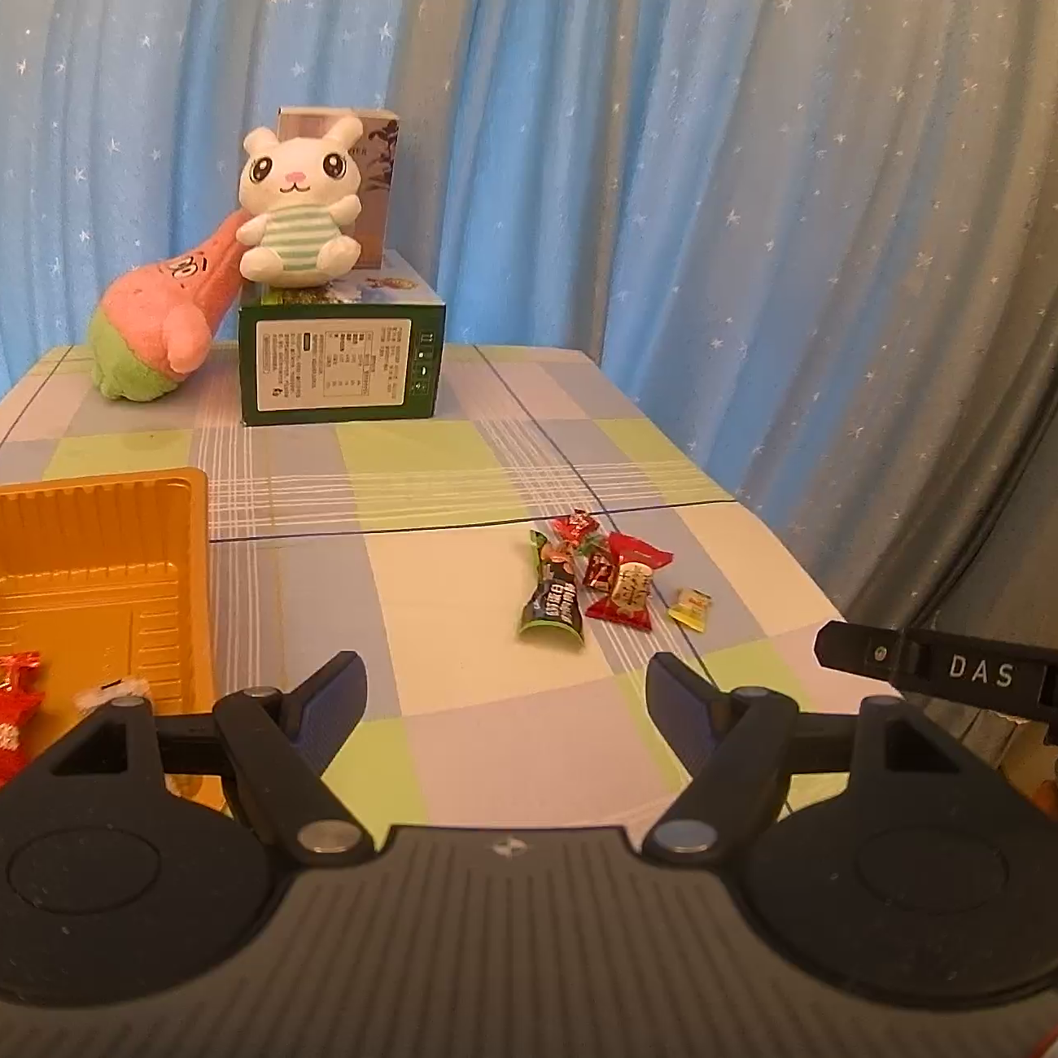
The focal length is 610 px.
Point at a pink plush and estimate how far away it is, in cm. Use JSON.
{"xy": [155, 317], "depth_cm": 53.2}
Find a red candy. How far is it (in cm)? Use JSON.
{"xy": [635, 556], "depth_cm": 45.1}
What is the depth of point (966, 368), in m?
0.89
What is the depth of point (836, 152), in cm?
75.3
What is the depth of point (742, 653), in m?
0.44
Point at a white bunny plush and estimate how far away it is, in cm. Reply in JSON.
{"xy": [300, 185], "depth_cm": 49.9}
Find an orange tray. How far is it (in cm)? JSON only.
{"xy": [83, 570], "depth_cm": 37.7}
